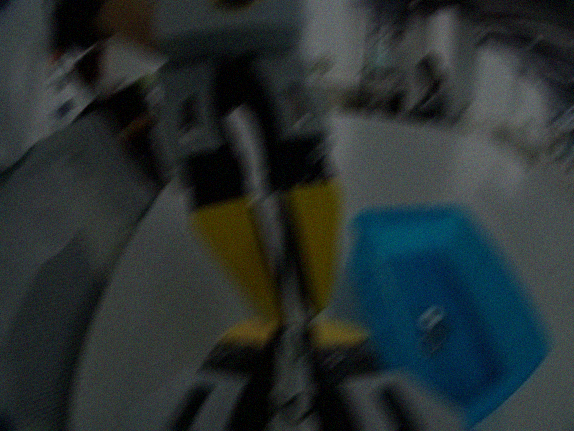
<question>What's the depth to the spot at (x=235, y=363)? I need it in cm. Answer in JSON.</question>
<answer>{"value_cm": 6.5}</answer>
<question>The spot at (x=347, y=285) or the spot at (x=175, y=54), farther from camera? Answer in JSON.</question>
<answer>{"value": "spot at (x=347, y=285)"}</answer>
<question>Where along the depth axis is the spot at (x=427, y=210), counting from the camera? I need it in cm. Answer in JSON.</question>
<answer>{"value_cm": 17.2}</answer>
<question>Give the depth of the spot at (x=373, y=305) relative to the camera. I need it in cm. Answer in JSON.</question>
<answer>{"value_cm": 13.8}</answer>
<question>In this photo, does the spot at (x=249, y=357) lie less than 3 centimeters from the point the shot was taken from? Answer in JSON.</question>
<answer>{"value": false}</answer>
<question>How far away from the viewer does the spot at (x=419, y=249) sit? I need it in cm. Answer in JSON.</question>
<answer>{"value_cm": 19.2}</answer>
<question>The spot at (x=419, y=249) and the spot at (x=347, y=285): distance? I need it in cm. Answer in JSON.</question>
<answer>{"value_cm": 8.4}</answer>
